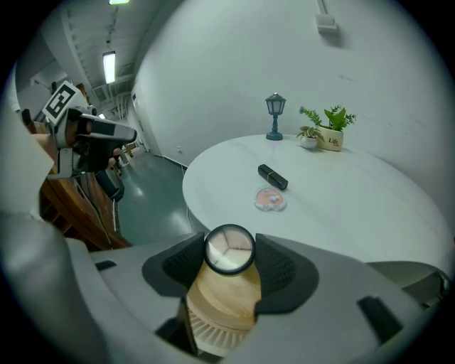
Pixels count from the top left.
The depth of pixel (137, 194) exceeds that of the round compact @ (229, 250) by 137.3cm.
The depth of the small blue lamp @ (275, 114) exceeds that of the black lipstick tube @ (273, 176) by 17.3cm.
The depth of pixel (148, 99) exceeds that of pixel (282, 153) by 116.4cm.
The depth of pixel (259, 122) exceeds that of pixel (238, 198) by 43.1cm.
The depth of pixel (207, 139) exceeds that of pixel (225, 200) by 85.2cm.
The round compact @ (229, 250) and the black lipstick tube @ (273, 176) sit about 15.9cm from each other.
